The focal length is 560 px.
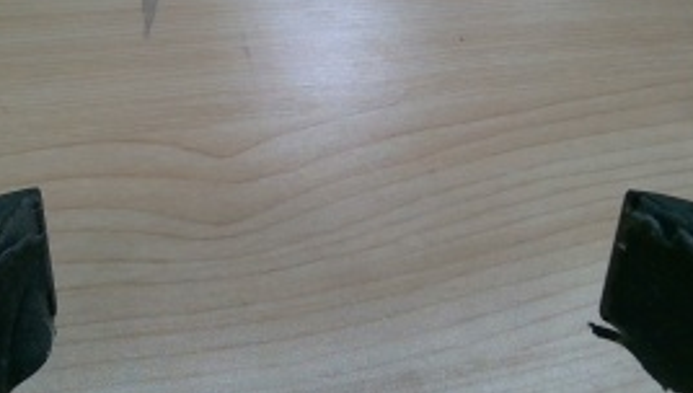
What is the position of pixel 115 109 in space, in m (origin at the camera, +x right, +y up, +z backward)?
(-0.072, 0.027, -0.166)

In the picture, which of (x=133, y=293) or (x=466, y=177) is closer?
(x=133, y=293)

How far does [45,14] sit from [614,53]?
20.8 cm

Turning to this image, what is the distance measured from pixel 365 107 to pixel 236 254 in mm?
68

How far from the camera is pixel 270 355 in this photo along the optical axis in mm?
120

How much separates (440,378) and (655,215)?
63mm

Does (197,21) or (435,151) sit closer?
(435,151)

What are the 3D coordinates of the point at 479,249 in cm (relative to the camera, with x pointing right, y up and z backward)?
(3.3, -1.3, -14.6)

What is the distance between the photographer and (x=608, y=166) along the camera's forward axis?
6.77 inches

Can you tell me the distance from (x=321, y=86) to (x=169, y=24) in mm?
65

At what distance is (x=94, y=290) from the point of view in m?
0.124

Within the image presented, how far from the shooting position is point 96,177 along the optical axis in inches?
5.79

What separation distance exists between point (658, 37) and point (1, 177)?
229 mm

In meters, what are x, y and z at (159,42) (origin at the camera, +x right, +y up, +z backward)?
(-0.066, 0.055, -0.191)

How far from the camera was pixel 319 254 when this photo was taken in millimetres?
140

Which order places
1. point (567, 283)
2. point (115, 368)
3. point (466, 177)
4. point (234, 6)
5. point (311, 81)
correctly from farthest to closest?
point (234, 6) → point (311, 81) → point (466, 177) → point (567, 283) → point (115, 368)

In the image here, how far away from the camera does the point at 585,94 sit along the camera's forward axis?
0.194 m

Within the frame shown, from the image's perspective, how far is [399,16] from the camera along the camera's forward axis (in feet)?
0.709

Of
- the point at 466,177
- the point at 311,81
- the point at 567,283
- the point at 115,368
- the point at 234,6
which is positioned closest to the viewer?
the point at 115,368

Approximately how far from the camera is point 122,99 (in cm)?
16.9

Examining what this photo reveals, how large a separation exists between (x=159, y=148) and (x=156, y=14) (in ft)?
0.243

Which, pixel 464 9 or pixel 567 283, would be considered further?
pixel 464 9

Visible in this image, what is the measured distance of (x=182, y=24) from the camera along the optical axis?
0.655 feet
